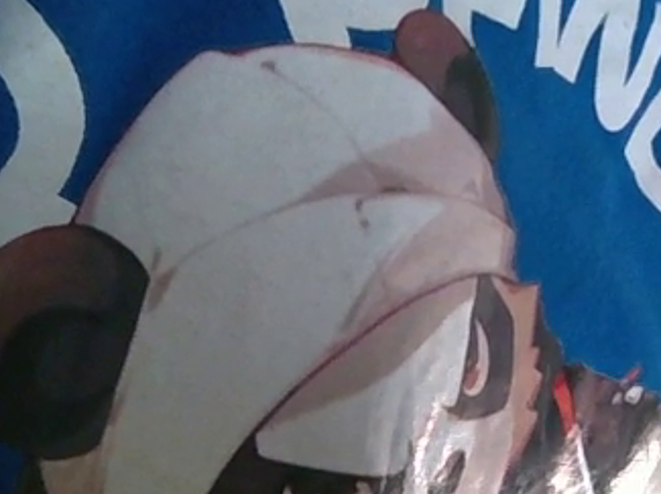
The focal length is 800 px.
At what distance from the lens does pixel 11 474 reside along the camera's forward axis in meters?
0.088

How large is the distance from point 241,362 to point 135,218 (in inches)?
0.80

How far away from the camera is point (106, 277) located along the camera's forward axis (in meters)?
0.090

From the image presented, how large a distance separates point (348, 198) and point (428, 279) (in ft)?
0.051

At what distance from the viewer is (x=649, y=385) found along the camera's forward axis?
0.498 ft

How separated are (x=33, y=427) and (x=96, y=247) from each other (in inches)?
0.82

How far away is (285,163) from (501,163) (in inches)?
1.58

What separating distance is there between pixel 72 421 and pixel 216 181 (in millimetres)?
31

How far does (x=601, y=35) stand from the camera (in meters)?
0.139

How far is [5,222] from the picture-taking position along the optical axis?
8.7 cm

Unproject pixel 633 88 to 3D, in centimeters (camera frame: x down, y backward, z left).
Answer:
(-2.9, -14.6, -5.6)

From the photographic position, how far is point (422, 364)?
105 millimetres

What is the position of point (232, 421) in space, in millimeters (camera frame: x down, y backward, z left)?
(21, -94, 11)

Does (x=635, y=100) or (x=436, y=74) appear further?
(x=635, y=100)

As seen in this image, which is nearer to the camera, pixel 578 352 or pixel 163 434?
pixel 163 434

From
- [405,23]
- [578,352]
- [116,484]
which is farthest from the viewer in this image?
[578,352]

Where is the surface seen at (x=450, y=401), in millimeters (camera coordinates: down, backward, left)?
(22, -110, -17)

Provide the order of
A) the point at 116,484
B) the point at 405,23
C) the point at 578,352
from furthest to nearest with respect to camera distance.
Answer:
the point at 578,352
the point at 405,23
the point at 116,484

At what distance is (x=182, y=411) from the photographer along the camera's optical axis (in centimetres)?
9.2

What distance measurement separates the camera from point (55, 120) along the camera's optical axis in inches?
3.47

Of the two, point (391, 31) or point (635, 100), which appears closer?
point (391, 31)

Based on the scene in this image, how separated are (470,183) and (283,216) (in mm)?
30

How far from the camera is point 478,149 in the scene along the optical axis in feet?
0.379
